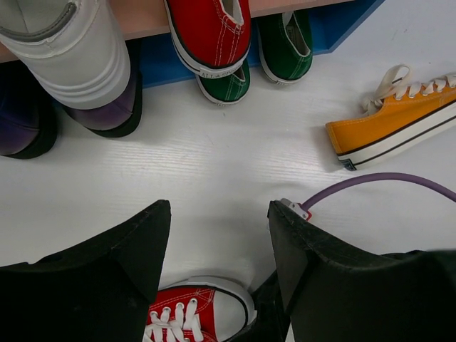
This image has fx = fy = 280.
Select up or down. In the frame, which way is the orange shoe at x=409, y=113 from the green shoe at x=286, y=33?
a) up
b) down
b
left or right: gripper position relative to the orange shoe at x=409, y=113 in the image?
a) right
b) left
b
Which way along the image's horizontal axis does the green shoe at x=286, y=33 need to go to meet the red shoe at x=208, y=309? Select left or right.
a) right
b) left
b
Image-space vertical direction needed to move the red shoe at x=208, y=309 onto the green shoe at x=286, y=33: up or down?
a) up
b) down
a
